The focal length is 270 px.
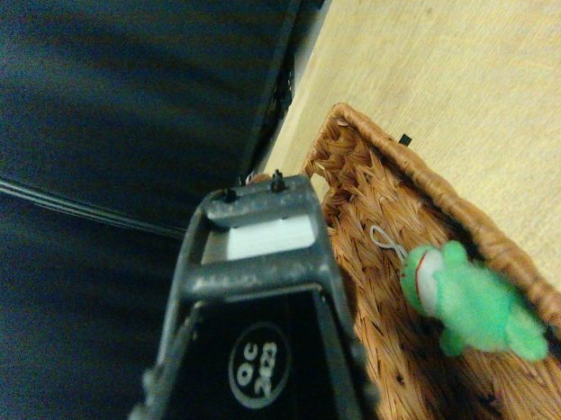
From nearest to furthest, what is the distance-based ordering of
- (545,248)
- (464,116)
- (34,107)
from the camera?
1. (545,248)
2. (464,116)
3. (34,107)

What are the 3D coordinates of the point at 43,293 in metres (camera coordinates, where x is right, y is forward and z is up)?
(-0.519, 0.540, -0.184)

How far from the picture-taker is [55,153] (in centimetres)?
51.2

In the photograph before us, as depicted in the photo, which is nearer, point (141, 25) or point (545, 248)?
point (545, 248)

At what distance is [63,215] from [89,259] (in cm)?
11.8

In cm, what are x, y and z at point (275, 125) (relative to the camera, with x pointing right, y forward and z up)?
(-1.7, 65.7, 21.3)

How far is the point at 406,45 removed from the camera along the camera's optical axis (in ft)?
0.95

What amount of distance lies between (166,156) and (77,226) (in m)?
0.26

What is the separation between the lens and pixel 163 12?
477 millimetres

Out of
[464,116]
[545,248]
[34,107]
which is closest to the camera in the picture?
[545,248]

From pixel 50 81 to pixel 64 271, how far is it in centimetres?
40.8

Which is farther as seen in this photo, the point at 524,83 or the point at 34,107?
the point at 34,107

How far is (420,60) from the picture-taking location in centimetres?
26.6

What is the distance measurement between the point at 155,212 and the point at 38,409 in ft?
1.59

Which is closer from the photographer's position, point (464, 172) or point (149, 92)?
point (464, 172)

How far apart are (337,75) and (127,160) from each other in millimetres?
483

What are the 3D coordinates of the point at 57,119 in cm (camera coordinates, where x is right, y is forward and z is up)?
(-45.9, 48.9, 18.5)

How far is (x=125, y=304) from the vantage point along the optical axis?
2.063 feet

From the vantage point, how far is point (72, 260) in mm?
572

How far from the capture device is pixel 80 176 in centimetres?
54.8

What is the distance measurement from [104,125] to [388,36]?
0.55 meters

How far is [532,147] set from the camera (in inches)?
6.46

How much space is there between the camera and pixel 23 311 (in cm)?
51.3
